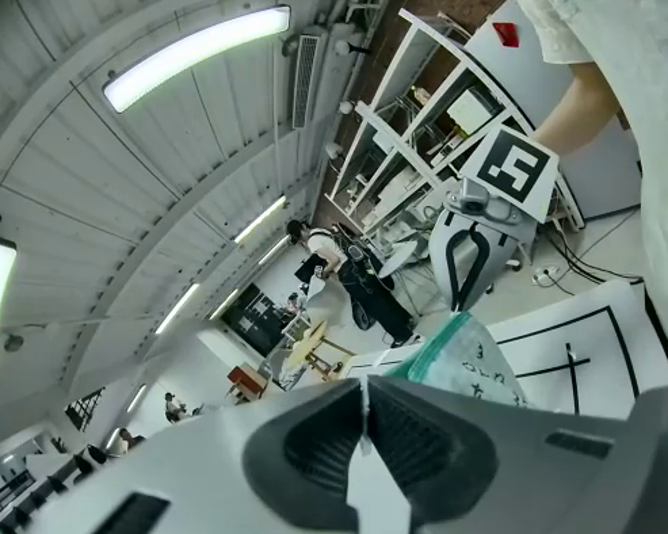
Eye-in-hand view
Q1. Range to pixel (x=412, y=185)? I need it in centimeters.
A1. 205.0

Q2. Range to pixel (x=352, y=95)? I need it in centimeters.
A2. 238.1

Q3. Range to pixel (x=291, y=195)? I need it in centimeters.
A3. 444.9

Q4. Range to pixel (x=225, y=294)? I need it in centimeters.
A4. 477.9

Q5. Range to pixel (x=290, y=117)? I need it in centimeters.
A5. 251.9

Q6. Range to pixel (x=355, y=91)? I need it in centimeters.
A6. 230.3

